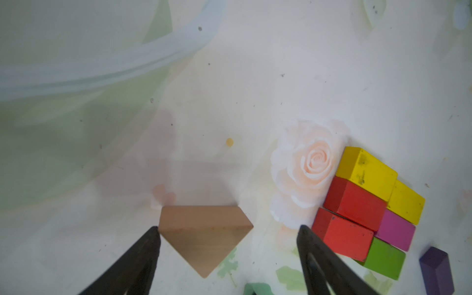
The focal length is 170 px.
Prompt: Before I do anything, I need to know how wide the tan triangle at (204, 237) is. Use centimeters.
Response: 4 centimetres.

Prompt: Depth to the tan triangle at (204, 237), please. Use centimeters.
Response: 10 centimetres.

